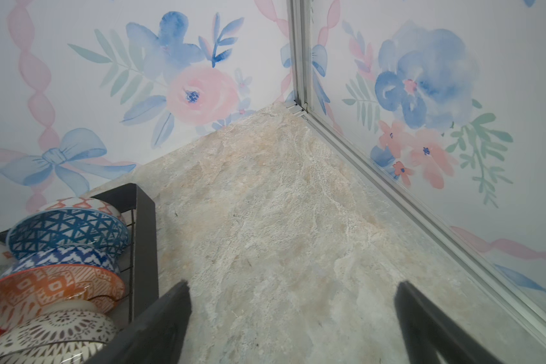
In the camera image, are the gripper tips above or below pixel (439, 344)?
Above.
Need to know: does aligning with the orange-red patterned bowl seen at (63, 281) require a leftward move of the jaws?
Yep.
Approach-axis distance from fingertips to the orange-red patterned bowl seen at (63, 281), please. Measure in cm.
10.6 centimeters.
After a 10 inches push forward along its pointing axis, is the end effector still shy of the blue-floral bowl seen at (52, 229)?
Nope.
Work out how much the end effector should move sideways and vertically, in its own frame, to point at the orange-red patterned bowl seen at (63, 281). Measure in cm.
Left: 25.5 centimeters / down: 12.5 centimeters.
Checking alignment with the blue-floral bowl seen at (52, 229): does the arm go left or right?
Left.
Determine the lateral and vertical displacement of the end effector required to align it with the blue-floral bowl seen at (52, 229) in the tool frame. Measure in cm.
Left: 28.8 centimeters / down: 8.9 centimeters.
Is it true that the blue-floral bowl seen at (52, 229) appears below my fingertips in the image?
Nope.
